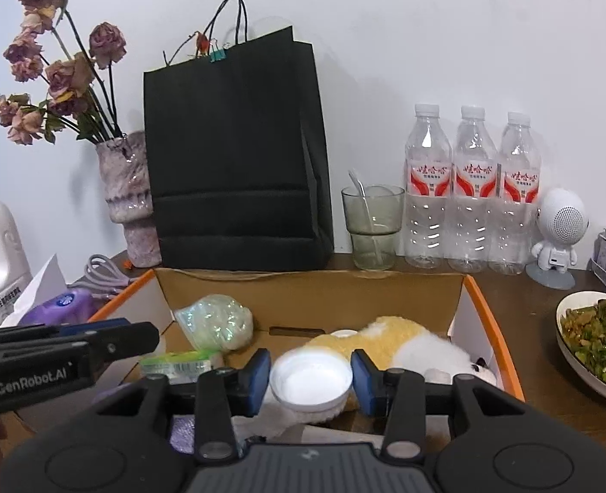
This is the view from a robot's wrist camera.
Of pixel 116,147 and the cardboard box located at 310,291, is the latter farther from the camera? no
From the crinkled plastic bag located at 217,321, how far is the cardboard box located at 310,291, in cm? 8.9 centimeters
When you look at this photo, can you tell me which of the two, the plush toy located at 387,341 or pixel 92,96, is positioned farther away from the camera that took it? pixel 92,96
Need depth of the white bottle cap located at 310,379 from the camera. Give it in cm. 11.9 centimeters
